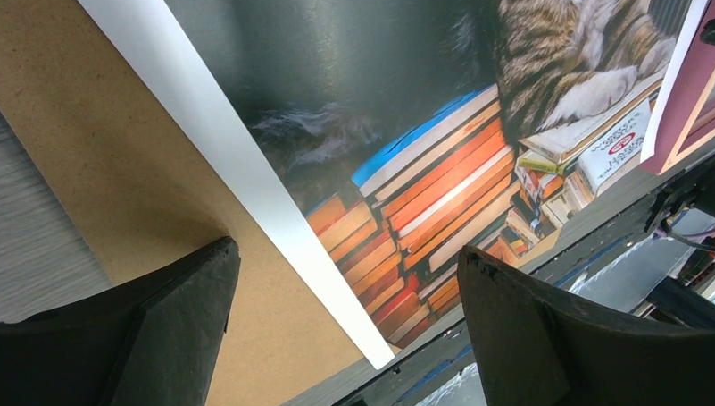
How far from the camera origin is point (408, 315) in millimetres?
271

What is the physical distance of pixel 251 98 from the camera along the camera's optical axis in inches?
4.94

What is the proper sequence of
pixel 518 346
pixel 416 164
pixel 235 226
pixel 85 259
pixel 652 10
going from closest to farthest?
pixel 518 346
pixel 85 259
pixel 235 226
pixel 416 164
pixel 652 10

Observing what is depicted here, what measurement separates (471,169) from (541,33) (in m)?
0.073

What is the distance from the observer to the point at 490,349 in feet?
0.365

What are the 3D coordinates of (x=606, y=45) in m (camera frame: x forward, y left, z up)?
(0.219, -0.142, 0.090)

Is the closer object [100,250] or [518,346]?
[518,346]

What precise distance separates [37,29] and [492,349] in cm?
14.2

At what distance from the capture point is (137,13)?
0.098m

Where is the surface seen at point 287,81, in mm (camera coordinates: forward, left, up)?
(129, 23, 41)

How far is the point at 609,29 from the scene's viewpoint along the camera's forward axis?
21.1 cm

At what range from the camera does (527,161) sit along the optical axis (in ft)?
0.791

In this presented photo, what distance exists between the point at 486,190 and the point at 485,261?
0.400 feet

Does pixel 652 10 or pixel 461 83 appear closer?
pixel 461 83

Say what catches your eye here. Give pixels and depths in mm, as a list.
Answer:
- board (82, 165): 111 mm

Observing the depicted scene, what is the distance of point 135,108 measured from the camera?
0.360 feet

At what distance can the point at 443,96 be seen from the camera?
17.0 centimetres

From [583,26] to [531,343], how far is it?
182 millimetres
